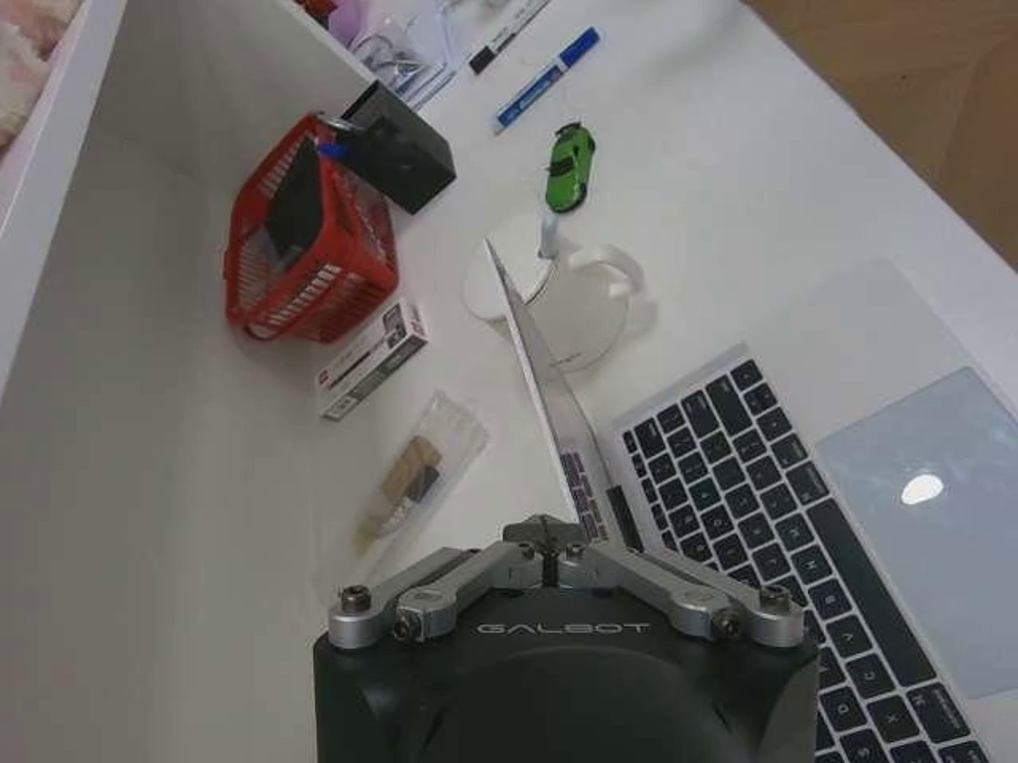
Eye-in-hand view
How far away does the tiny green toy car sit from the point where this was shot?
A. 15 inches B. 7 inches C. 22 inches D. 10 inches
C
